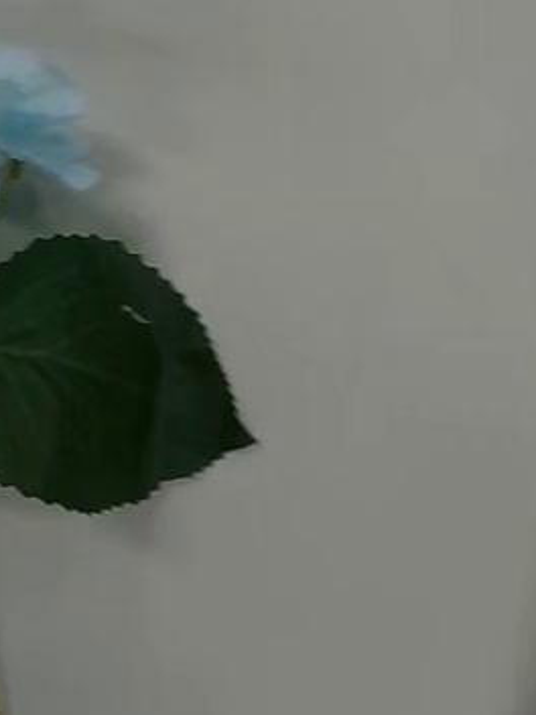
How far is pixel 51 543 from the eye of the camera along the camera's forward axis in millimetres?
286

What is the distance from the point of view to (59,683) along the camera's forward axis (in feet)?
0.94

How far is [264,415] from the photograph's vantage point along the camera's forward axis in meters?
0.27

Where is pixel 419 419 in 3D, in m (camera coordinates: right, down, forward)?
(0.051, 0.021, 0.267)

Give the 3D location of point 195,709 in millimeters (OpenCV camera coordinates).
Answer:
(-27, 128, 279)

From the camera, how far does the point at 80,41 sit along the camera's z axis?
0.28 meters

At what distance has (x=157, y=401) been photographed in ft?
0.90

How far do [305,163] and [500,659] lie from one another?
0.595ft

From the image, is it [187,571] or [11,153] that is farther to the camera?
[187,571]

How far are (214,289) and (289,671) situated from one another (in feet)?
0.45

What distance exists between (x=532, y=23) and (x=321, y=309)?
0.11 meters

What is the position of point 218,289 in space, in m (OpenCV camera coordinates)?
(-0.017, -0.022, 0.276)

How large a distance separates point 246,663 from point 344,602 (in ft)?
0.14

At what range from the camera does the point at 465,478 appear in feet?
0.87

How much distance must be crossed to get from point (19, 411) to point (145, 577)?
3.18 inches

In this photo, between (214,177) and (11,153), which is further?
(214,177)

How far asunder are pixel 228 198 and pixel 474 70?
0.291 ft

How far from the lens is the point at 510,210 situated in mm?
263

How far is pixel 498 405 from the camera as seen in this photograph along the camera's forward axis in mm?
264

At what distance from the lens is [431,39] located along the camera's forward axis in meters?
0.27
